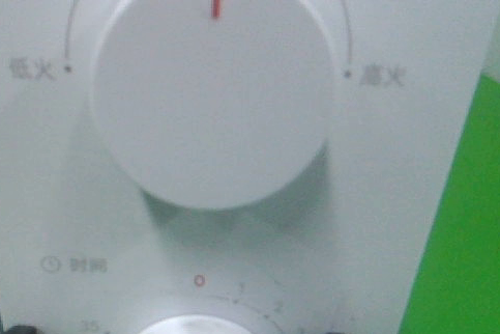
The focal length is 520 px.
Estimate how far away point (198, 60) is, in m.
0.073
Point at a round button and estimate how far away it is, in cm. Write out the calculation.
Location: (211, 92)
Endpoints: (91, 104), (331, 104)
Apparent span = 331 − 91 = 240 px
Actual span ≈ 3.5 cm
Distance from the camera = focal length × actual span ÷ apparent span = 520 × 3.5 ÷ 240 = 7.6 cm
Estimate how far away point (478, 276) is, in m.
0.340
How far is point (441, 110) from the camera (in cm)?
9.4
